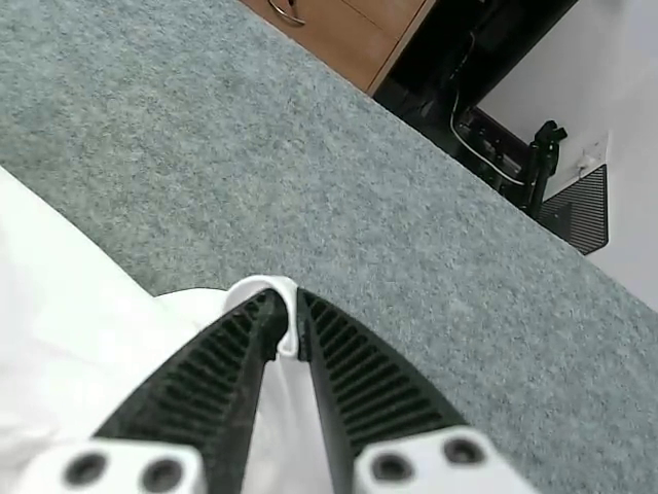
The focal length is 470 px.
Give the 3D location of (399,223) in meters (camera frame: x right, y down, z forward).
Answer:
(0.047, -0.010, 0.286)

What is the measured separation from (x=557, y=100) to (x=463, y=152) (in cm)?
28.3

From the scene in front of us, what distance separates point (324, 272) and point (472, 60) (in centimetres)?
118.3

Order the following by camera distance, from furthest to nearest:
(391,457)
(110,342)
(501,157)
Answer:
1. (501,157)
2. (110,342)
3. (391,457)

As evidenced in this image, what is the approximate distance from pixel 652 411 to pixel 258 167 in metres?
0.278

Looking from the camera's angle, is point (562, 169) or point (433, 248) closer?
point (433, 248)

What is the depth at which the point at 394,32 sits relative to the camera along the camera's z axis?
0.938 m

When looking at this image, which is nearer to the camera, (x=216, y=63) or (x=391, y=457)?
(x=391, y=457)

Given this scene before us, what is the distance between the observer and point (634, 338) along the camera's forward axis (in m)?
0.308

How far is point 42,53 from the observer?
0.834ft

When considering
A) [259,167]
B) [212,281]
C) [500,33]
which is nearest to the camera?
[212,281]

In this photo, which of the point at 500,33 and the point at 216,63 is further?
the point at 500,33

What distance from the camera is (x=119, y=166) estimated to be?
0.777 ft

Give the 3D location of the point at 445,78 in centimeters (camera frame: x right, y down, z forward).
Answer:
(34.7, -45.6, 132.5)

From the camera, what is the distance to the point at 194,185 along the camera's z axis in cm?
24.7

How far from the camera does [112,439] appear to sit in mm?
80

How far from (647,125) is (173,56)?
3.750 ft

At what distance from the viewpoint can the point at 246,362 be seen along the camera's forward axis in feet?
0.341

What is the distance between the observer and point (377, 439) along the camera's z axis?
84mm

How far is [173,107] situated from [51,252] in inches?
4.42

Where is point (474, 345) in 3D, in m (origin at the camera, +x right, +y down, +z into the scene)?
(0.085, 0.059, 0.262)

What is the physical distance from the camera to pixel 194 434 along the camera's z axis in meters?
0.084

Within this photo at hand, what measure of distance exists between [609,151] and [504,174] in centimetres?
27.6
